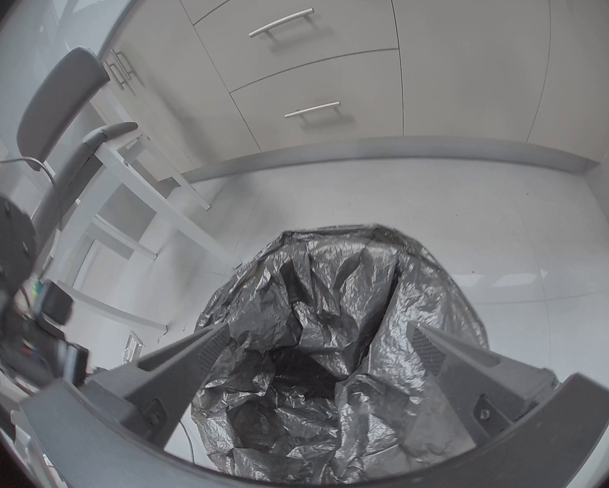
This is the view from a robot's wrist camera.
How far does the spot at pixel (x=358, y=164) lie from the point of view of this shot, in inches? 22.6 inches
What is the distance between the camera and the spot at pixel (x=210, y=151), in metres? 0.639 metres
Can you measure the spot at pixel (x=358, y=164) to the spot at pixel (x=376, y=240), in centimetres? 51.5 centimetres
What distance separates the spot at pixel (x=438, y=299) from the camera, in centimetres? 10.6 centimetres
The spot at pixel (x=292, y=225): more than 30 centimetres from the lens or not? Yes
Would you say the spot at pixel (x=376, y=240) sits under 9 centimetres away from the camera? No
